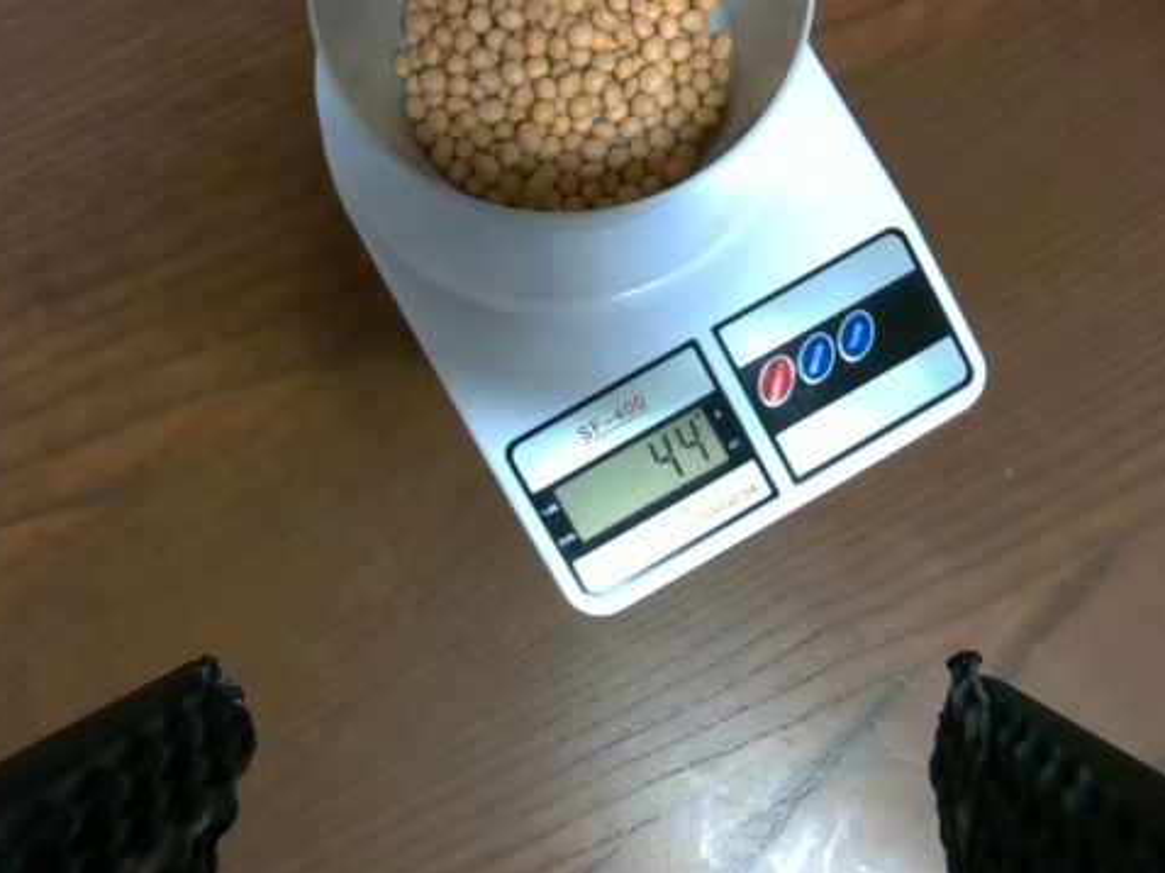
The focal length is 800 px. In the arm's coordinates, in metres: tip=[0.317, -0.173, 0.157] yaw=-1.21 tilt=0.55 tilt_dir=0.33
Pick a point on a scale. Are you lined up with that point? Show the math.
Scale: at (703, 352)
Going straight down, the gripper lands at: (584, 596)
Error right in the picture ~ 0.036 m
Error up in the picture ~ 0.075 m
Picture right, in the arm's axes = (cos(yaw), sin(yaw)) = (cos(-1.21), sin(-1.21)) = (0.353, -0.936)
Picture up, in the arm's axes = (-sin(yaw), cos(yaw)) = (0.936, 0.353)
Move = error right * picture right + error up * picture up = 0.036 * (0.353, -0.936) + 0.075 * (0.936, 0.353) = (0.083, -0.007) m
New position = tip + move = (0.317, -0.173) + (0.083, -0.007) = (0.400, -0.180) m
Distance to move = sqrt(0.083**2 + (-0.007)**2) = 0.083 m
Lined up (within 0.02 m)? 0.083 >= 0.02, so no
